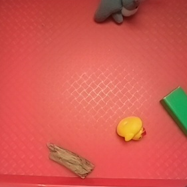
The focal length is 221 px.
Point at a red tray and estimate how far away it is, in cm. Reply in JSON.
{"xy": [82, 183], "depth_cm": 27.8}
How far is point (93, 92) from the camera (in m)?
0.302
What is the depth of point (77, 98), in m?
0.301
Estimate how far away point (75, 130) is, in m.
0.297
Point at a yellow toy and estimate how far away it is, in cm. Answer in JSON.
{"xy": [130, 129], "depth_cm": 28.2}
